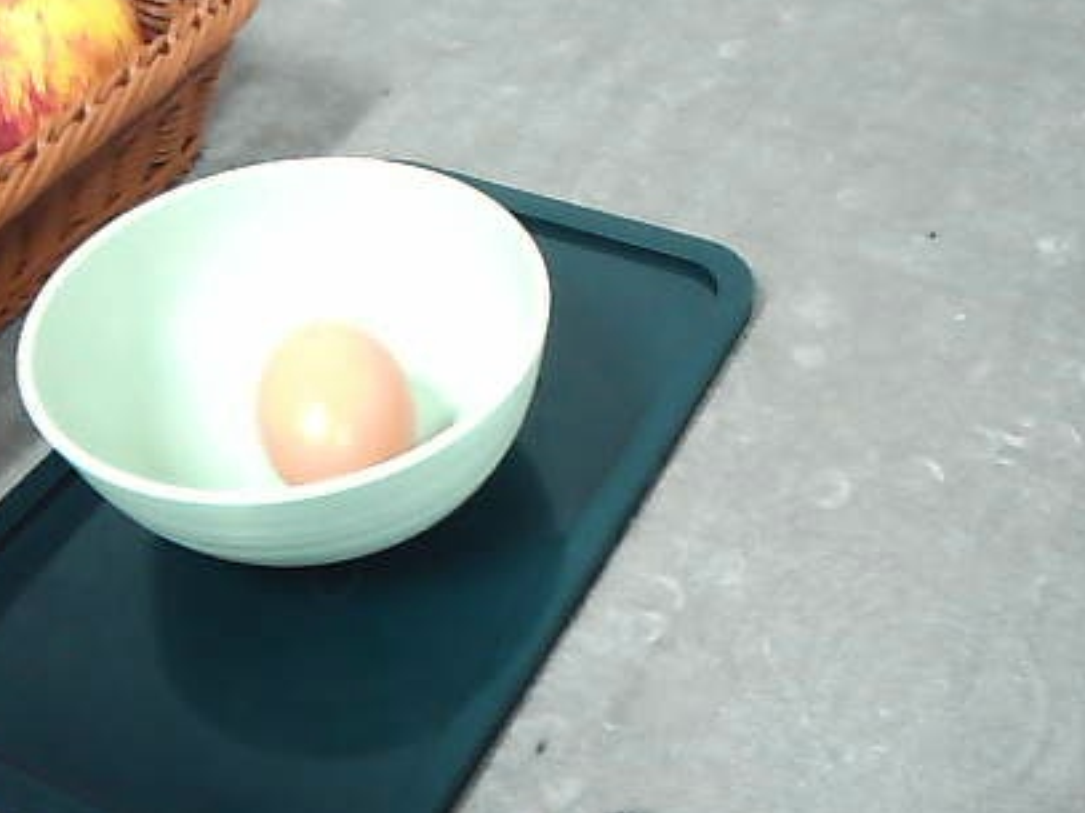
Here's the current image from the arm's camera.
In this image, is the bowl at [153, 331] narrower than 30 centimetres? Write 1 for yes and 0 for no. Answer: 1
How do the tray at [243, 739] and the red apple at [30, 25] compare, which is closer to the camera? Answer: The nearer one is the tray.
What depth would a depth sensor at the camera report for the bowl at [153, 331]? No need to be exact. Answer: Estimated at 33 centimetres.
